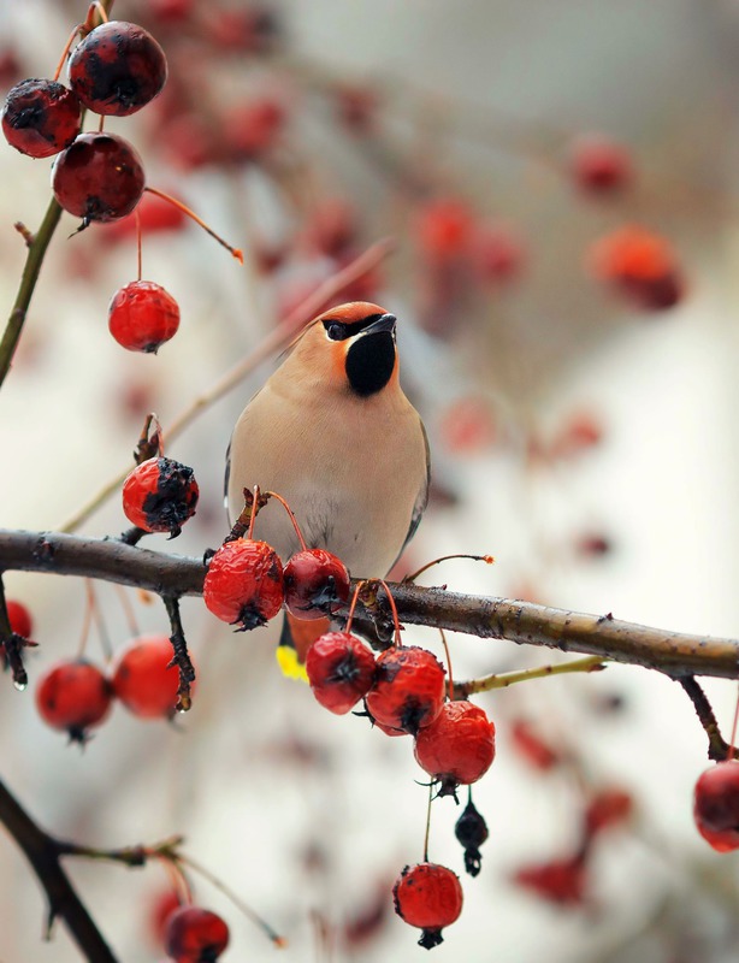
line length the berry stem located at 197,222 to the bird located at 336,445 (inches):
5.8
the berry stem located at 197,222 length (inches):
1.4
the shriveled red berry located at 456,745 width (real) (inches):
1.1
